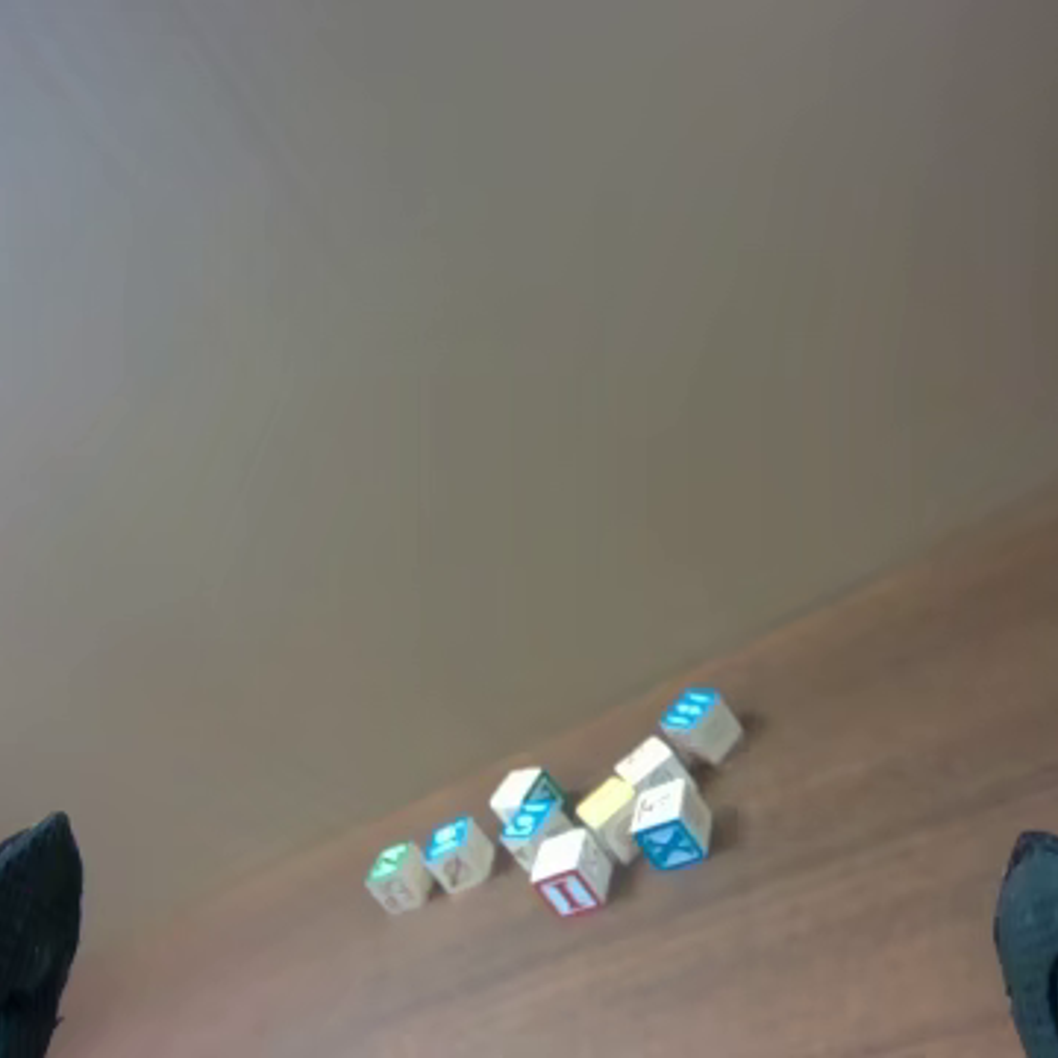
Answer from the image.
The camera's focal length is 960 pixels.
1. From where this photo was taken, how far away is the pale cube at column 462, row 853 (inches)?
Roughly 23.3 in
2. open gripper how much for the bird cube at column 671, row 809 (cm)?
Roughly 4.0 cm
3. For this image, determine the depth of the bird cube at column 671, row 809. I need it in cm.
Roughly 48.4 cm
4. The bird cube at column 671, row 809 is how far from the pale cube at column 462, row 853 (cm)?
Roughly 16.8 cm
